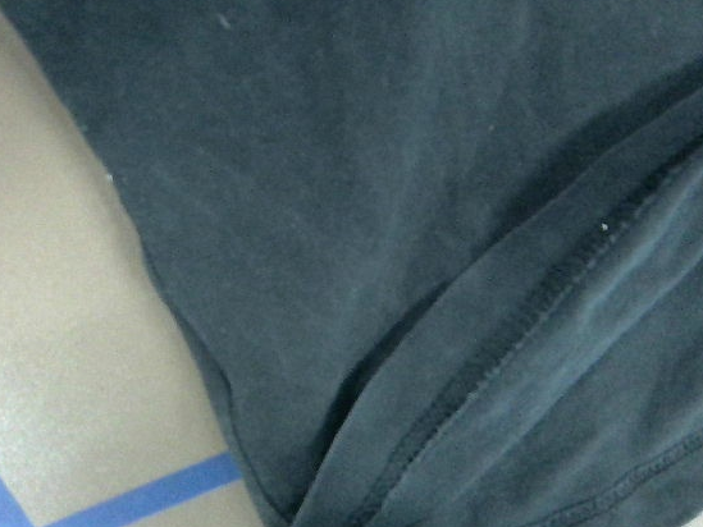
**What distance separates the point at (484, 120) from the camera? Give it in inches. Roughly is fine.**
Approx. 5 inches

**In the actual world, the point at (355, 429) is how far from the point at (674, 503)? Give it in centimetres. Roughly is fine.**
Approx. 11 centimetres

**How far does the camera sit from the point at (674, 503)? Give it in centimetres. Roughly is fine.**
Approx. 18 centimetres

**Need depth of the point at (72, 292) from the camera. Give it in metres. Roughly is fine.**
Approx. 0.14 metres

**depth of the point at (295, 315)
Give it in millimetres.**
Approx. 135 millimetres

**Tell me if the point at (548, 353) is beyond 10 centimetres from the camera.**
Yes

